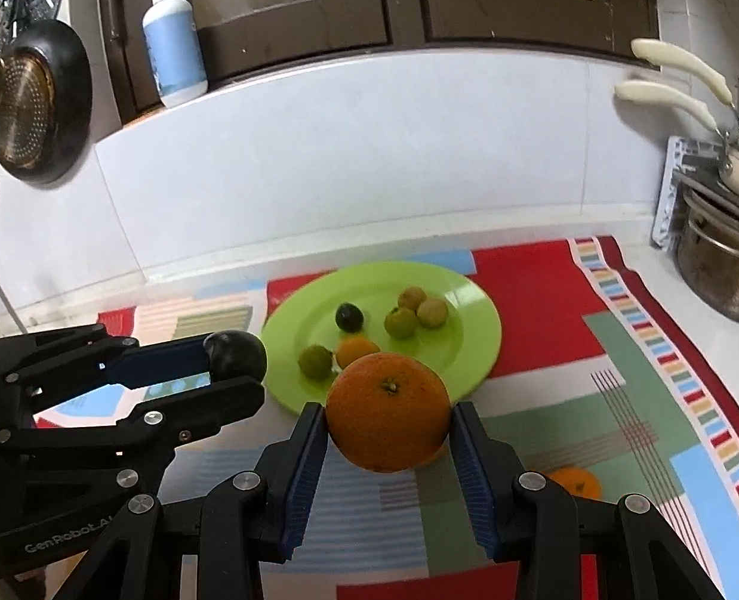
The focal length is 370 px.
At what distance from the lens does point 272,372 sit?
0.304 meters

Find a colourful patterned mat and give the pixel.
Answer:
(699, 409)

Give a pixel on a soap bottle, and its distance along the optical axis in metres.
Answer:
(174, 51), 0.289 metres

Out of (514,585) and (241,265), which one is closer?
(514,585)

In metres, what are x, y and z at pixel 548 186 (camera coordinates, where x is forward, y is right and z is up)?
(0.389, 0.213, 0.138)

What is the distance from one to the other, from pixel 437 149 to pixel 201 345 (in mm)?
316

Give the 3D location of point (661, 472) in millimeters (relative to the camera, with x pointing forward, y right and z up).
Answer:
(178, 205, -121)

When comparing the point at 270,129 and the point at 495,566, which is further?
the point at 270,129

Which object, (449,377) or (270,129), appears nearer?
(449,377)

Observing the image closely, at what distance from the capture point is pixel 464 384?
0.261 metres

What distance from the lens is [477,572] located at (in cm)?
16.3

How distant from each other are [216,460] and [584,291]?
392 millimetres

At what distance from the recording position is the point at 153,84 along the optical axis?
13.90 inches

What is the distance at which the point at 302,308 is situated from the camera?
37.5 centimetres

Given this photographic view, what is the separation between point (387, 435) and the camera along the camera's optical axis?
10.0cm

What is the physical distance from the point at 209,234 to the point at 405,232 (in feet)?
0.772

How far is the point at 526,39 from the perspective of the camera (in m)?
0.337

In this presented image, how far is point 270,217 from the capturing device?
1.332ft

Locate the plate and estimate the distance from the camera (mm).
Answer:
(473,319), 323 mm

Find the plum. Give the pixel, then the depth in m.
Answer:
[235, 354], 0.141 m

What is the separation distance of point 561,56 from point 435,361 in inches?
14.25
